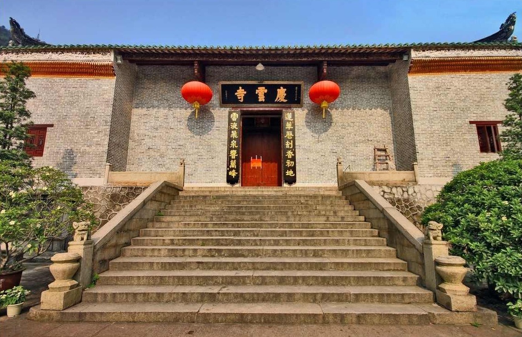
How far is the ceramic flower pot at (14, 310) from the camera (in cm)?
317.2
